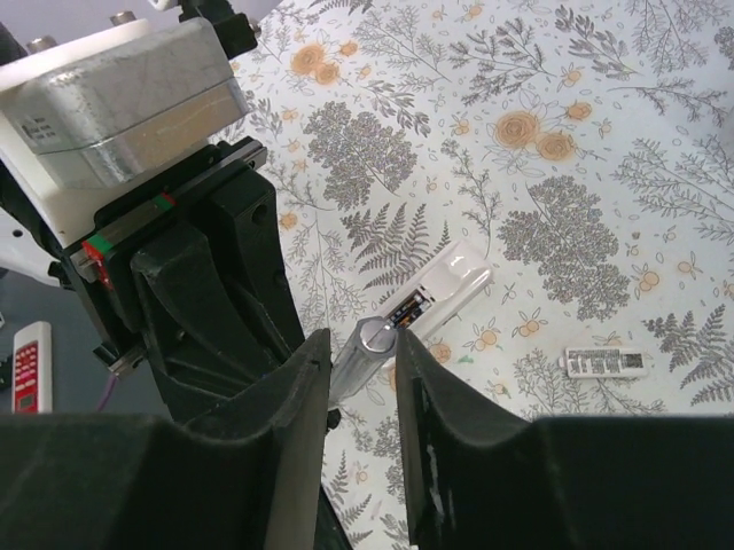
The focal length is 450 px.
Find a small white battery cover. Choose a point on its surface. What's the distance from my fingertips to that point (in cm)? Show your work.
Where the fingertips would meet: at (363, 338), depth ≈ 14.9 cm
Small white battery cover: at (604, 363), depth ≈ 33.8 cm
Forward = object depth − fingertip depth = 33.8 − 14.9 = 18.9 cm
Right of the fingertips ≈ 18.1 cm
Down from the fingertips ≈ 4.4 cm
Total distance = √(forward² + right² + down²) = √(18.9² + 18.1² + 4.4²) = 26.5 cm
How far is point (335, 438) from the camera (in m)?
0.407
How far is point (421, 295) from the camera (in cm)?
39.0
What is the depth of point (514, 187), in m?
0.407
